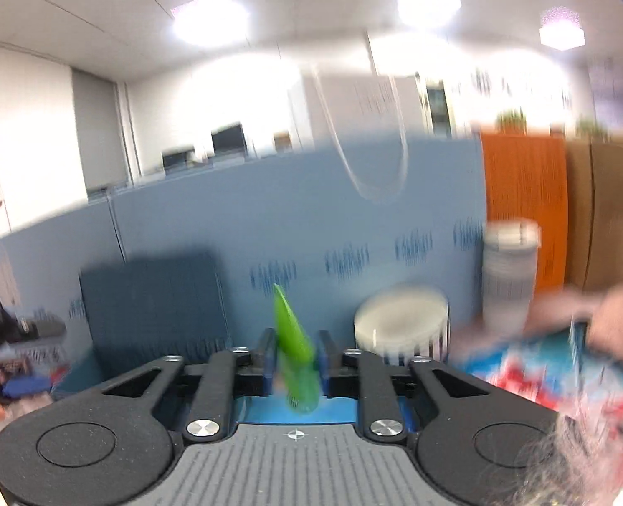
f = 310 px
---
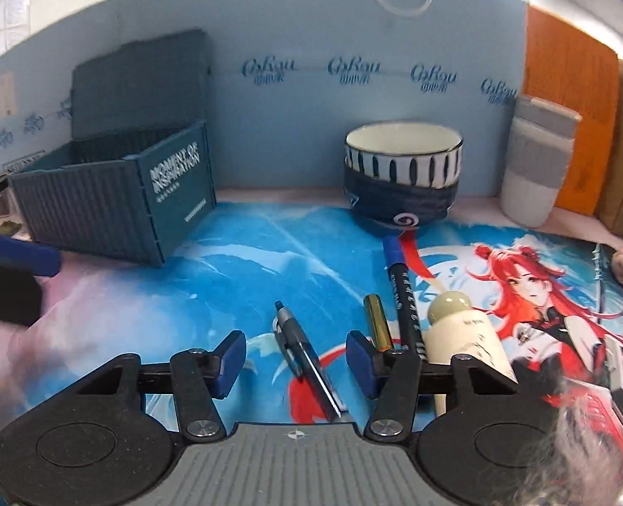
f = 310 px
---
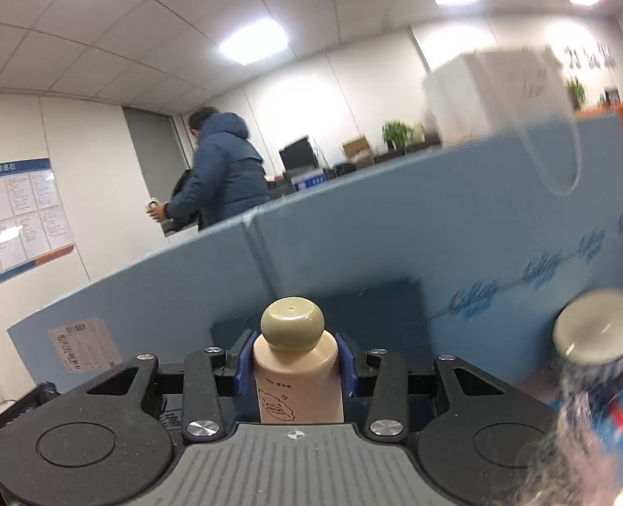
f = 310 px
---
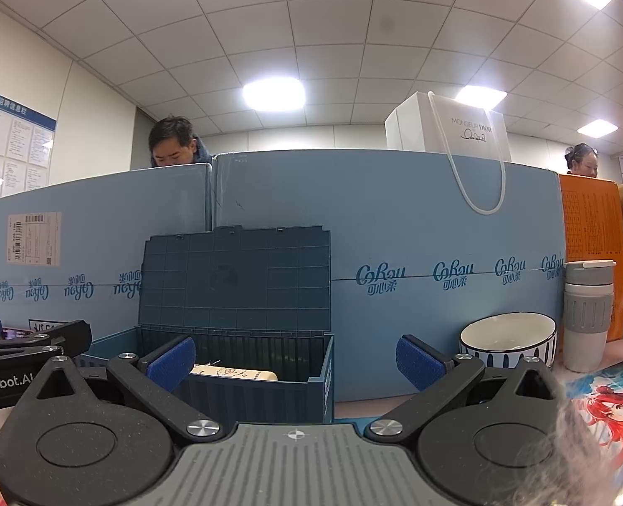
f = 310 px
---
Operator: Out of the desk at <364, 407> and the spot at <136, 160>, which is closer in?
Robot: the desk at <364, 407>
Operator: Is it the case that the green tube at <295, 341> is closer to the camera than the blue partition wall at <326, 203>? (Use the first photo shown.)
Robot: yes
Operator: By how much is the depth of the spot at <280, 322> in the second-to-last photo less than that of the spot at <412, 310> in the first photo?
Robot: 237 millimeters
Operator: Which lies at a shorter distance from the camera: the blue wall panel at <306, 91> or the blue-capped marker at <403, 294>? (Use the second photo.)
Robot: the blue-capped marker
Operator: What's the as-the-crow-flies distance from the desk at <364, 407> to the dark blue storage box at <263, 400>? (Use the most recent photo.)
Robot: 176 millimeters
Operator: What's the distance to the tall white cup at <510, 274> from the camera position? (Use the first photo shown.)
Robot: 327 millimeters
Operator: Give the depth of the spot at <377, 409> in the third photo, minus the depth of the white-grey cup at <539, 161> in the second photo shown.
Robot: -188 millimeters
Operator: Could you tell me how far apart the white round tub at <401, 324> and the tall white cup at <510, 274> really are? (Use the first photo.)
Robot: 154 millimeters
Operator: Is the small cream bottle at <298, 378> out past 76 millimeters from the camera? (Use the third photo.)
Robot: yes
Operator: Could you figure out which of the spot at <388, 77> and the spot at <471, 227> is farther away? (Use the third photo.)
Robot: the spot at <388, 77>
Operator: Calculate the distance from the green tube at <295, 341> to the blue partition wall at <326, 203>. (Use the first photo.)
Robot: 240 millimeters
